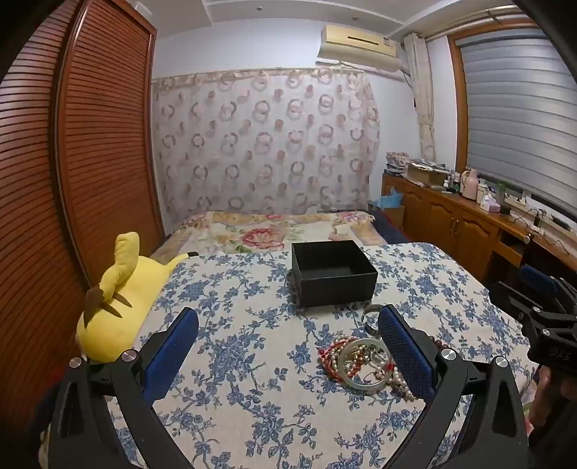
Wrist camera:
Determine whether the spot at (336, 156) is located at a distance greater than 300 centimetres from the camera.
no
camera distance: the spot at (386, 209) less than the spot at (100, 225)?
no
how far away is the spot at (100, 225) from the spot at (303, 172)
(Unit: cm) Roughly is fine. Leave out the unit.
187
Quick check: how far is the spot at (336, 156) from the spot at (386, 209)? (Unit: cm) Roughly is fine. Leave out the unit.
74
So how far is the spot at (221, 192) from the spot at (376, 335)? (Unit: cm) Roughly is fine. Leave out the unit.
212
